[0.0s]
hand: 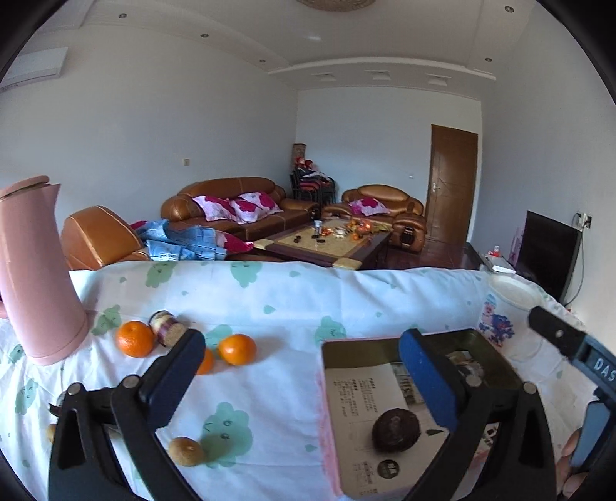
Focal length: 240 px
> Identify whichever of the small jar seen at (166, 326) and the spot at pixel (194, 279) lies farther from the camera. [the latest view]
the spot at pixel (194, 279)
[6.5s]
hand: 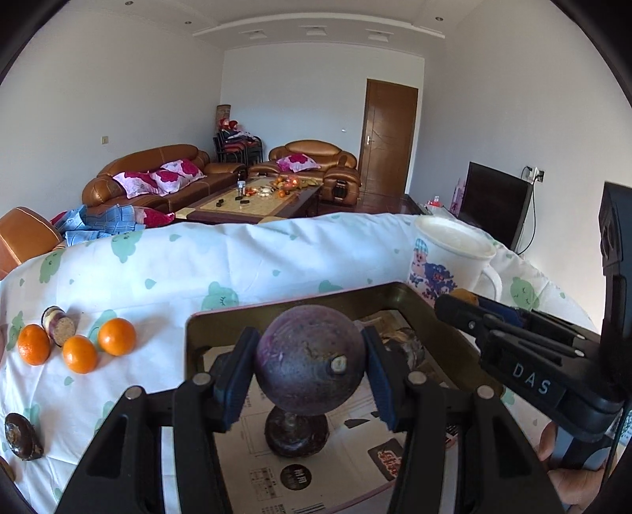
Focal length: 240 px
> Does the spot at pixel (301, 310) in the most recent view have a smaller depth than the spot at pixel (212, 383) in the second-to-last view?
yep
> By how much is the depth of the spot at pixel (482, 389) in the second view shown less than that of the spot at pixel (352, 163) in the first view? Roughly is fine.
154 in
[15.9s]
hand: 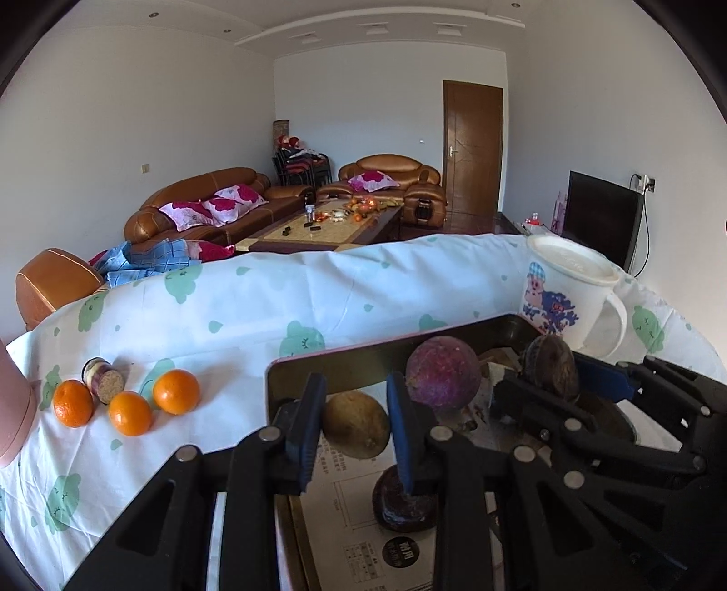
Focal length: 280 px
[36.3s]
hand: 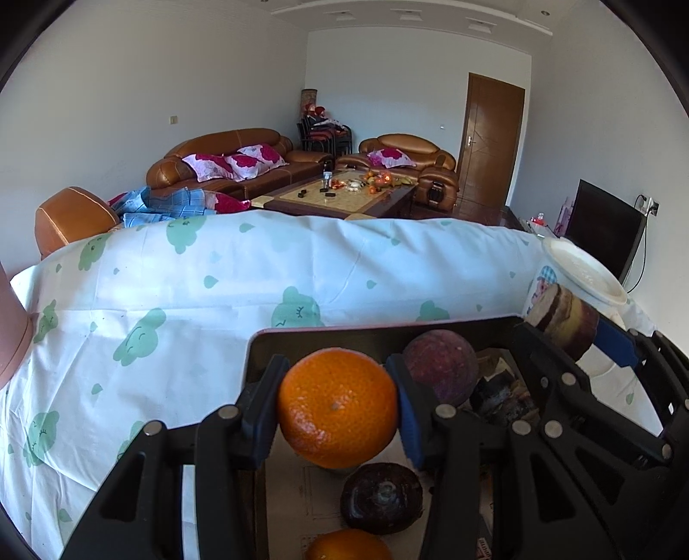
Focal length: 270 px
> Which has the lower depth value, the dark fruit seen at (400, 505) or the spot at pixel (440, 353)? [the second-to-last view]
the dark fruit seen at (400, 505)
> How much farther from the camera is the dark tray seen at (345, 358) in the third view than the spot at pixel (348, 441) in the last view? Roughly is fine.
4 in
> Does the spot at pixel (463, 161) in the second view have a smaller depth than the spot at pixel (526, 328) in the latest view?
nope
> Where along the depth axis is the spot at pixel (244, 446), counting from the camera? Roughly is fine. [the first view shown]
around 6 in
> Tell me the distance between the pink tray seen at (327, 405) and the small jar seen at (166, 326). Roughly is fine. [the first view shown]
around 8 in
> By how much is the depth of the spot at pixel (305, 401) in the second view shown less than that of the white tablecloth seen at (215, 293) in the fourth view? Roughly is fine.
5 in
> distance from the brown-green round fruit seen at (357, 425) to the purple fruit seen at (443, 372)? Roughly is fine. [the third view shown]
around 3 in
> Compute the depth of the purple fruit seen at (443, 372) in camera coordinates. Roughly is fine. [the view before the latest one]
around 6 in
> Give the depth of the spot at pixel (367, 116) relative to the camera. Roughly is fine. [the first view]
around 141 in
